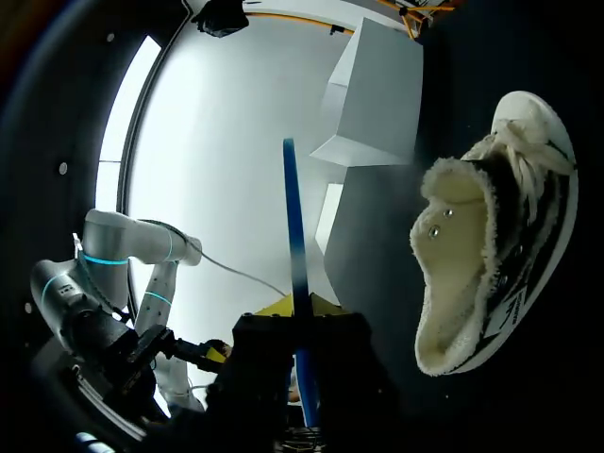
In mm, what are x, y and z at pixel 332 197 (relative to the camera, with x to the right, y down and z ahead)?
(191, -180, 1303)

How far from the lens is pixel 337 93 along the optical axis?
562 mm

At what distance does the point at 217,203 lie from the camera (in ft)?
4.773

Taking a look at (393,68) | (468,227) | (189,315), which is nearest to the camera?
(468,227)

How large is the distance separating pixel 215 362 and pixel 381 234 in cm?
33.5

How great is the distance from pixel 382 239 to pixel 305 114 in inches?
52.50

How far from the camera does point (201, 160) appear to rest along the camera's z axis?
4.495 ft

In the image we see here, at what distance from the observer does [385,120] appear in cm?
27.1

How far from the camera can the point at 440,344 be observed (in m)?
0.125

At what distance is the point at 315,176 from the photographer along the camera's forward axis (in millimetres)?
1478

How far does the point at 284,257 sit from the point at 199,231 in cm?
74.3

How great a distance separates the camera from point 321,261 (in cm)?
162.8

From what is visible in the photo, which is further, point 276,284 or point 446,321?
point 276,284

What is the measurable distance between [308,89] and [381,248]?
1455 mm

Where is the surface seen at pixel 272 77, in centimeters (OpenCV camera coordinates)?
(-24.9, -116.2, 124.3)

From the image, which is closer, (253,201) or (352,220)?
(352,220)

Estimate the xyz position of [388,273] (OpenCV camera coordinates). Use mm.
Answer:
(141, 81, 303)

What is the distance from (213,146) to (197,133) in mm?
201

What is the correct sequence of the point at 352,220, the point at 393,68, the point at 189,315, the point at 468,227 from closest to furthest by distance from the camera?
1. the point at 468,227
2. the point at 393,68
3. the point at 352,220
4. the point at 189,315

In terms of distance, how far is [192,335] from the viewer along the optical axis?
168.1 cm

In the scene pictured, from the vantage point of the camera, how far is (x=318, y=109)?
52.92 inches

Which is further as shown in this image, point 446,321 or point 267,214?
point 267,214

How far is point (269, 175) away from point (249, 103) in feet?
2.004
